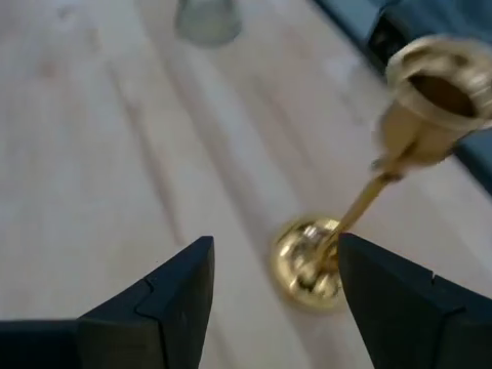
Operator: Homework: given the wrist camera view, must the robot's hand move up or down to point directly at the tall gold candlestick?
A: down
B: up
Robot: B
Operator: Work out how far left or right the tall gold candlestick is from the claw.
A: right by 0.048 m
B: left by 0.048 m
Robot: A
Operator: Camera-to-tall gold candlestick range?
A: 0.052 m
B: 0.089 m
Robot: B
